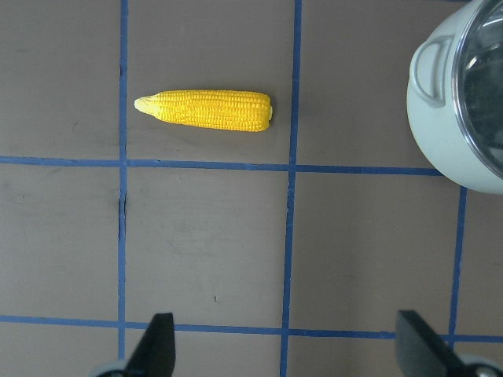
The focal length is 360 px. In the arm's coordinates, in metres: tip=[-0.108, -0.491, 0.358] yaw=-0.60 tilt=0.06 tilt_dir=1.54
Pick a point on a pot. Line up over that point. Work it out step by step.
Pot: at (454, 90)
Going straight down, the gripper lands at: (270, 215)
Gap right in the picture ≈ 0.186 m
Gap up in the picture ≈ 0.144 m
Picture right, in the arm's axes = (cos(yaw), sin(yaw)) = (cos(-0.60), sin(-0.60)) = (0.825, -0.565)
Picture up, in the arm's axes = (-sin(yaw), cos(yaw)) = (0.565, 0.825)
Move = gap right · picture right + gap up · picture up = 0.186 · (0.825, -0.565) + 0.144 · (0.565, 0.825) = (0.235, 0.014) m
Goal = tip + move = (-0.108, -0.491) + (0.235, 0.014) = (0.127, -0.477) m
Distance to move = √(0.235² + 0.014²) = 0.235 m
Lined up already (within 0.02 m)? 0.235 ≥ 0.02, so no
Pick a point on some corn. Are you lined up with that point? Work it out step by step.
Corn: at (233, 110)
Going straight down, the gripper lands at: (270, 215)
Gap right in the picture ≈ -0.047 m
Gap up in the picture ≈ 0.142 m
Picture right, in the arm's axes = (cos(yaw), sin(yaw)) = (cos(-0.60), sin(-0.60)) = (0.825, -0.565)
Picture up, in the arm's axes = (-sin(yaw), cos(yaw)) = (0.565, 0.825)
Move = gap right · picture right + gap up · picture up = -0.047 · (0.825, -0.565) + 0.142 · (0.565, 0.825) = (0.041, 0.144) m
Goal = tip + move = (-0.108, -0.491) + (0.041, 0.144) = (-0.067, -0.347) m
Distance to move = √(0.041² + 0.144²) = 0.150 m
Lined up (within 0.02 m)? 0.150 ≥ 0.02, so no
